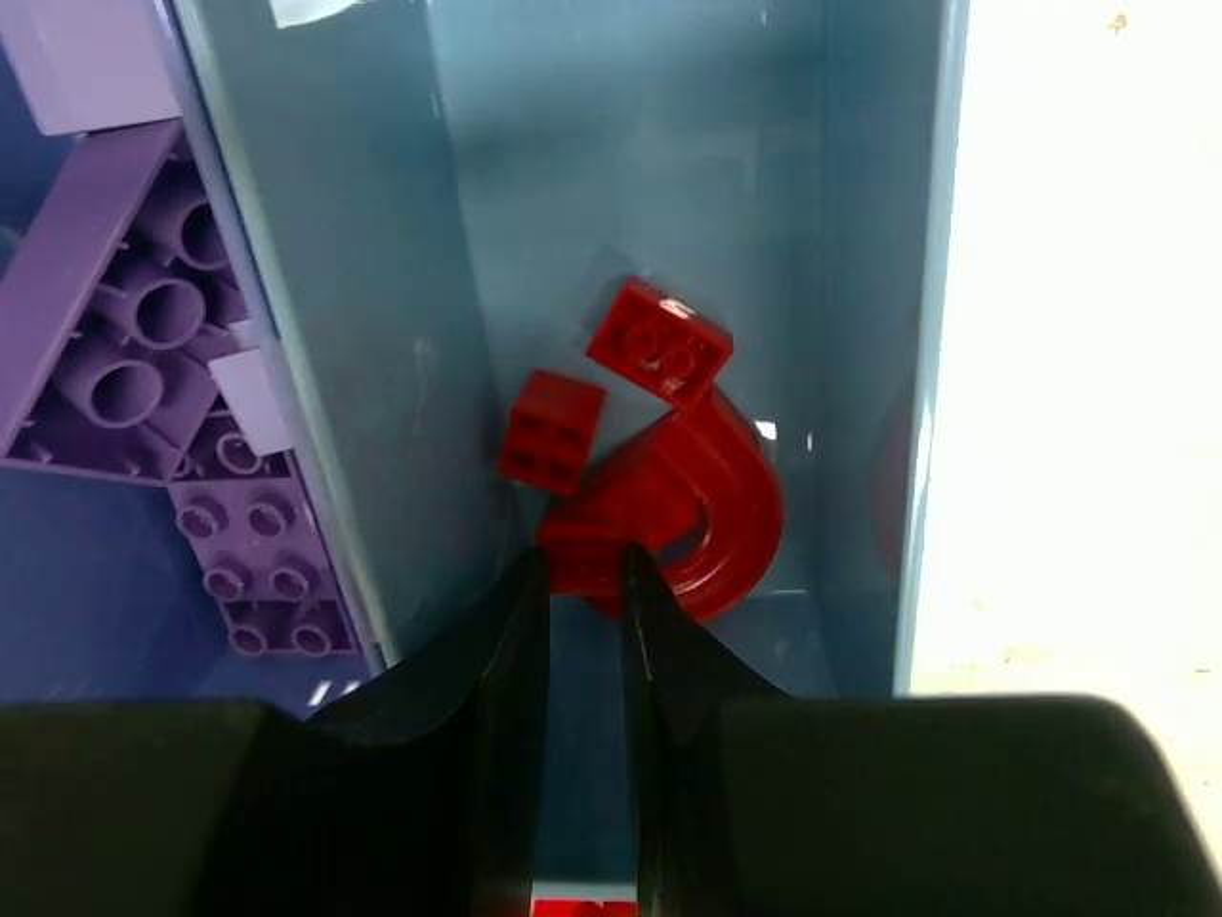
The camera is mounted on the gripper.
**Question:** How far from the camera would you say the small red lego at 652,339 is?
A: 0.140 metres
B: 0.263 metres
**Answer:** A

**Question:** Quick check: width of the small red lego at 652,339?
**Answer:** 0.023 metres

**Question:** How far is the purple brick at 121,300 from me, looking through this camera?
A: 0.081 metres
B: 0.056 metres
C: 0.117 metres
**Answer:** C

